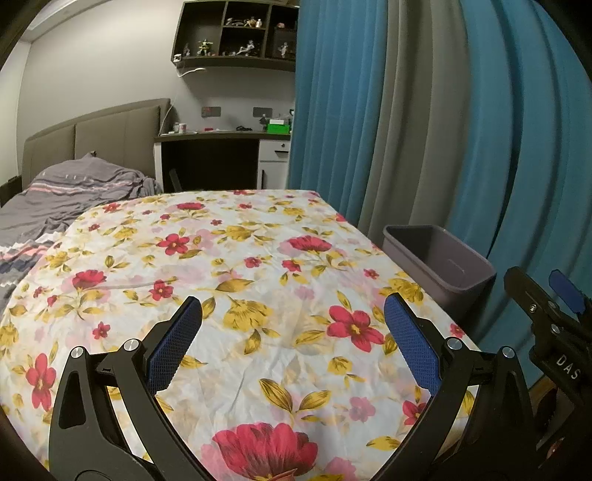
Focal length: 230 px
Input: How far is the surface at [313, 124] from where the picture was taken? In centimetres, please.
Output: 107.4 centimetres, roughly.
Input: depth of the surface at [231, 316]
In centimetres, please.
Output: That's 27.0 centimetres.
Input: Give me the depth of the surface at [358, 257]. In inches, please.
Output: About 16.9 inches from the camera.
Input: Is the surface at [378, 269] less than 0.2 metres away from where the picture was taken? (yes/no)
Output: No
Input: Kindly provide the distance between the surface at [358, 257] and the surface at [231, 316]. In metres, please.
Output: ~0.269 metres
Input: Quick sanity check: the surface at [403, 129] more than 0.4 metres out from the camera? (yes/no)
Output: Yes
